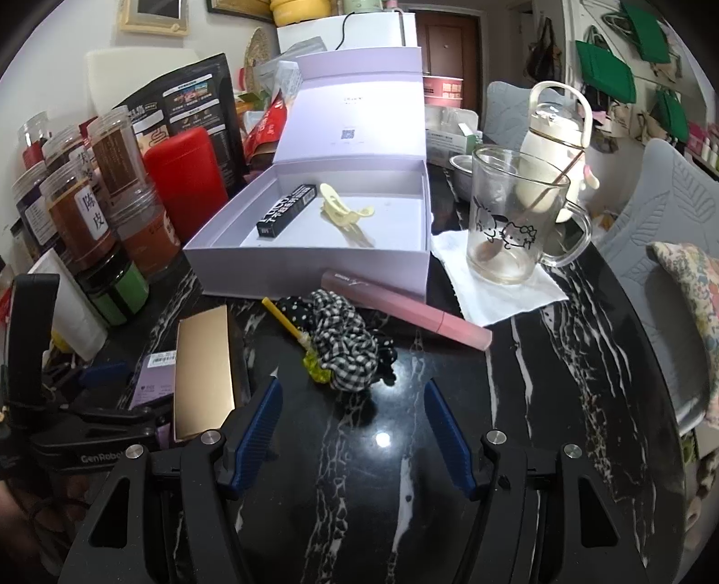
- Camera distance of the point at (315, 162)? Report lengths in cm. Just the number.
= 36.0
- Can you see whether the point at (492, 152) or the point at (466, 264) is farther from the camera?
= point at (466, 264)
- Estimate the distance from the camera to the point at (254, 214). Report lengths in cm. Just the number.
= 33.8
- Checking: how far is the point at (304, 341) from my camera right now? Report lengths in cm. Just the number.
= 15.8
- Between the point at (212, 415) and the point at (531, 117), which is at greater depth?
= point at (531, 117)
